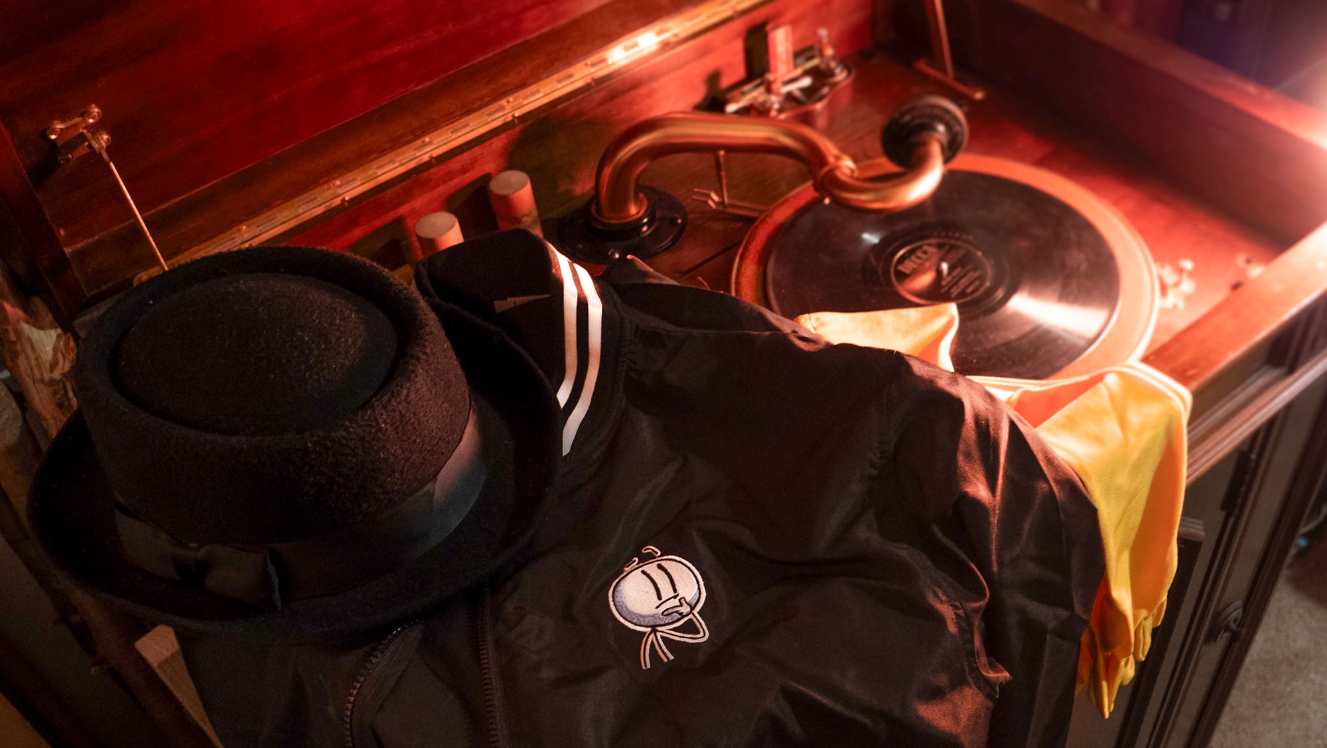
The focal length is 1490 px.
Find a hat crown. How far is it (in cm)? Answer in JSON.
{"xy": [305, 366], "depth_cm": 73.0}
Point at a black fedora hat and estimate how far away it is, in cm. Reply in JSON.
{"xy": [292, 450], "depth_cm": 71.4}
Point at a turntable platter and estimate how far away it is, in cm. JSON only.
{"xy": [971, 260], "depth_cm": 110.4}
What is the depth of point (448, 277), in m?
0.905
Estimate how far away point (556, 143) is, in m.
1.177
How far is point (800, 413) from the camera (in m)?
0.841
